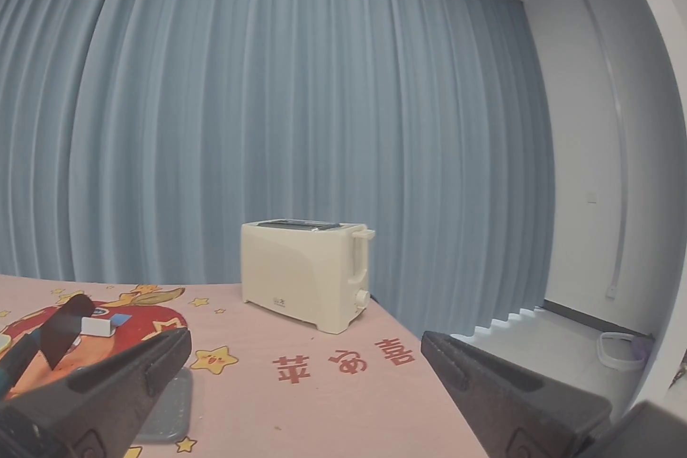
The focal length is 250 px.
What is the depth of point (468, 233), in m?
1.28
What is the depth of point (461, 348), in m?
0.07
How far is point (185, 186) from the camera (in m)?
0.96
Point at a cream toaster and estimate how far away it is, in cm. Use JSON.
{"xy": [303, 270], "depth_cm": 36.9}
